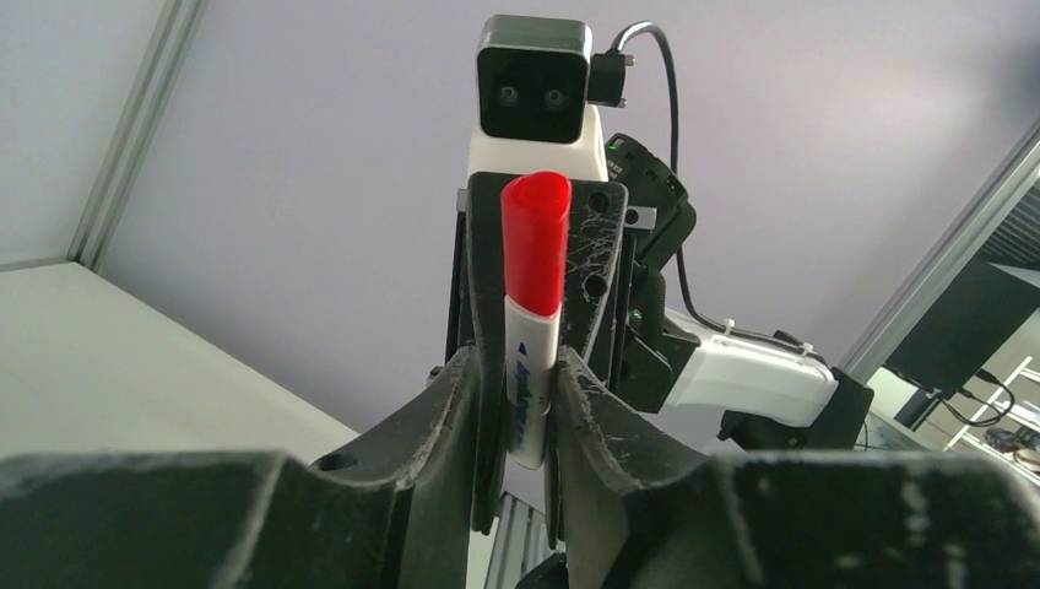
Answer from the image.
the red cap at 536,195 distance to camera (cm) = 9.3
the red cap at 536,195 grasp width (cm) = 1.2
